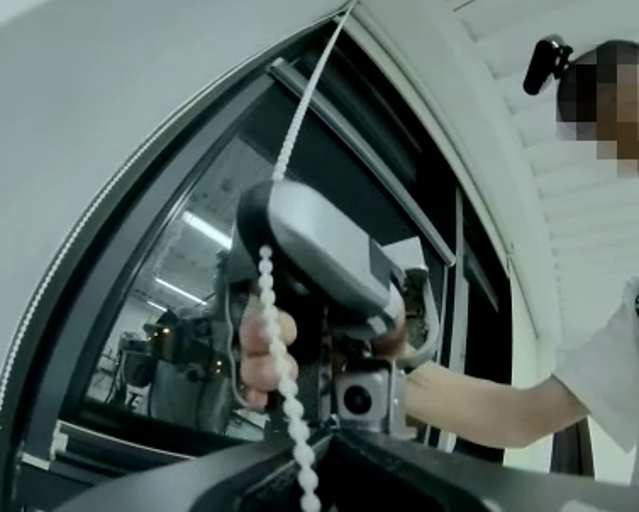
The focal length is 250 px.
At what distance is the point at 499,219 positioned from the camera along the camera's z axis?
1.364 m

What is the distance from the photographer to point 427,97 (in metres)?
1.013

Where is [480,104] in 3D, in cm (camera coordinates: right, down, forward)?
(71.9, -73.4, 101.8)

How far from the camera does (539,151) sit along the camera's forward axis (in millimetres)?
1220

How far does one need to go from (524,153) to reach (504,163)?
27.2 cm

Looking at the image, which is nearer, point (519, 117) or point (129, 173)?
point (129, 173)

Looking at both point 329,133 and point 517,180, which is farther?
point 517,180

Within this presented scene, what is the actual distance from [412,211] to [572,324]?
3.262 m

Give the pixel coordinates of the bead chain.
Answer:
(287,387)

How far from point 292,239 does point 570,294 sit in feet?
10.206

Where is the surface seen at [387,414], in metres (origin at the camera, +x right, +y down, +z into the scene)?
(0.039, 0.090, 0.125)

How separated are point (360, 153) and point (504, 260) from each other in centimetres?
132.8

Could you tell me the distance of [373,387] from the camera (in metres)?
0.132

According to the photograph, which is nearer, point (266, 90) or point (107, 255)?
point (107, 255)

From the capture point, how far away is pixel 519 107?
1.107m

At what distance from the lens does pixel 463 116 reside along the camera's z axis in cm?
105.6

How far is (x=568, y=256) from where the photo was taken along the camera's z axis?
1640mm

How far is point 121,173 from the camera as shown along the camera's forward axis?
268 millimetres
